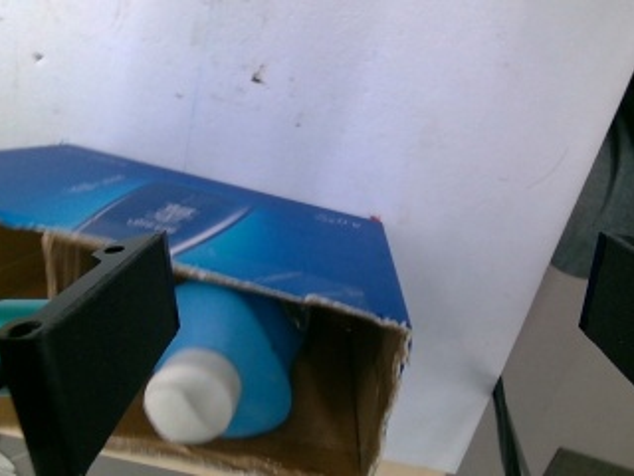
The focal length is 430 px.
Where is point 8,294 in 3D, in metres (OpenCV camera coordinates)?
(-0.205, 0.038, 0.297)

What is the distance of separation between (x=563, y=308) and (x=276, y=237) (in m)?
1.096

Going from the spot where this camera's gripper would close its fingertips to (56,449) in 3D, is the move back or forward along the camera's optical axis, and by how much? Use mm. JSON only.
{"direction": "back", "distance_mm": 49}

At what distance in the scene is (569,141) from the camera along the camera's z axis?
1.031 feet

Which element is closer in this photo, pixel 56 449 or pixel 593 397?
pixel 56 449

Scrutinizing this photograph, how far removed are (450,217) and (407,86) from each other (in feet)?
0.348

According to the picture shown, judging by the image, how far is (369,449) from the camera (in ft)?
0.678

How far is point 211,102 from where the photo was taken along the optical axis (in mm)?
322

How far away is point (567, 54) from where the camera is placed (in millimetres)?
296

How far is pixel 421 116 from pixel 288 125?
0.325 ft

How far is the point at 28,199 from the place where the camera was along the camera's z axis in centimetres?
20.7

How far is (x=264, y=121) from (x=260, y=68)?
0.123 ft

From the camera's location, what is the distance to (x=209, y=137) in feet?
1.084

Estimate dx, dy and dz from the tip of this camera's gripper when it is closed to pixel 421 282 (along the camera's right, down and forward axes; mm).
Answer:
(71, 30, 243)

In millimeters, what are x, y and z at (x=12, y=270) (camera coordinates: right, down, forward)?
(-207, 22, 304)

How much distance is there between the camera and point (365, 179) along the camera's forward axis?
33.2 cm

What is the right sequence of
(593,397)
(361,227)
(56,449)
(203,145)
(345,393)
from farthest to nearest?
(593,397)
(203,145)
(361,227)
(345,393)
(56,449)

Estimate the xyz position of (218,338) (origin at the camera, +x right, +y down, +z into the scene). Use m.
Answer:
(-0.038, 0.039, 0.171)

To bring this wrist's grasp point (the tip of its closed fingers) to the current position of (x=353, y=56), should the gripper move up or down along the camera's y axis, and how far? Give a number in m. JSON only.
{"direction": "up", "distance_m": 0.137}

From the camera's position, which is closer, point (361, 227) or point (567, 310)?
point (361, 227)

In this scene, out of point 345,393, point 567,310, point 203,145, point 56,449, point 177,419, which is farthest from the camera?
point 567,310

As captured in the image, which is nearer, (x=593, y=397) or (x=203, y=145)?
(x=203, y=145)

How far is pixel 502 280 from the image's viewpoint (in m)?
0.351

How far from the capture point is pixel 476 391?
0.385 m

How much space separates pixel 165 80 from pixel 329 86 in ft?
0.394

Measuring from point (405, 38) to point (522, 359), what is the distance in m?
1.080

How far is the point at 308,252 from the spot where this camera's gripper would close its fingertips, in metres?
0.120
